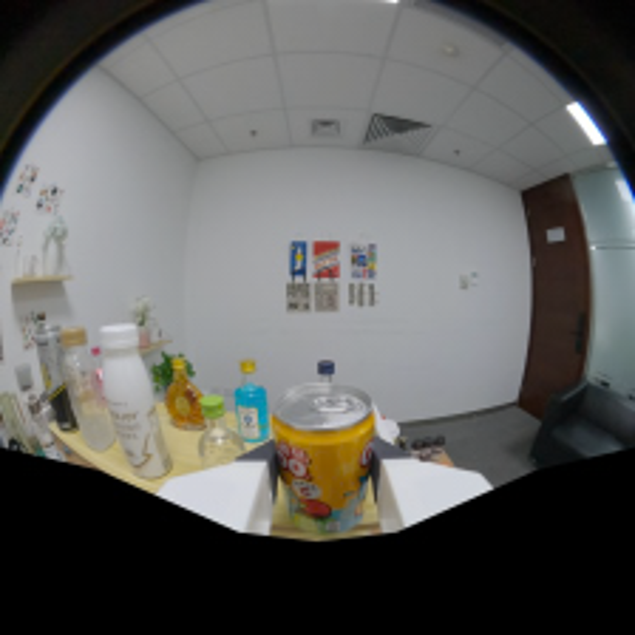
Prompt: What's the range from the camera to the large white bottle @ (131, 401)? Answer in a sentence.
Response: From where the picture was taken, the large white bottle @ (131, 401) is about 0.153 m away.

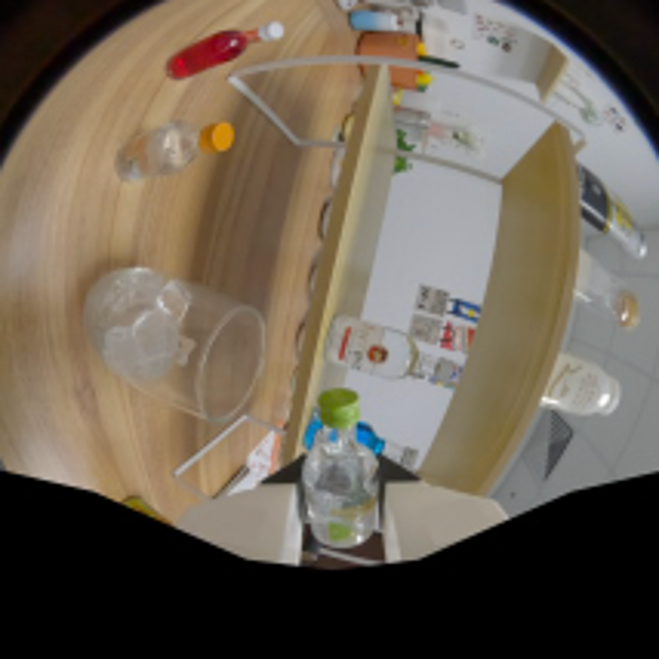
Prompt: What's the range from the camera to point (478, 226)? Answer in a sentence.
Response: From where the picture was taken, point (478, 226) is about 1.673 m away.

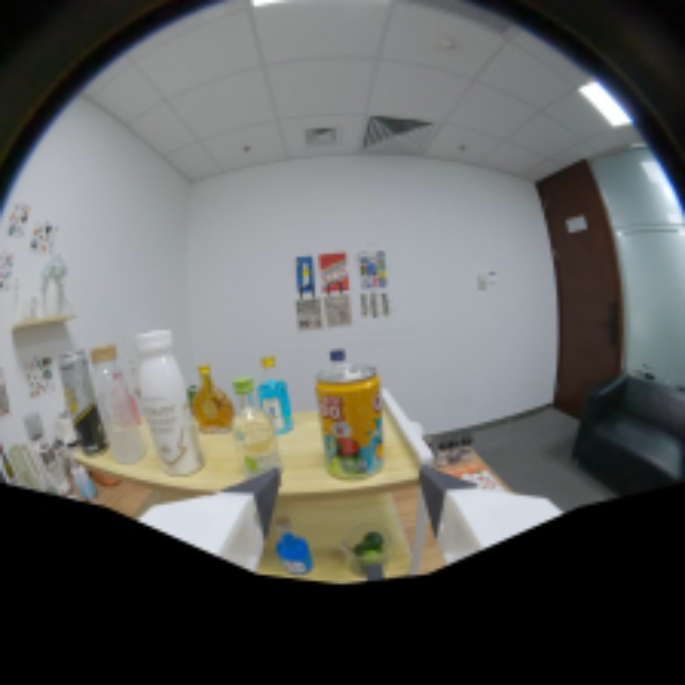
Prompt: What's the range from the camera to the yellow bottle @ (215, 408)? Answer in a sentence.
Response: From where the picture was taken, the yellow bottle @ (215, 408) is about 0.323 m away.

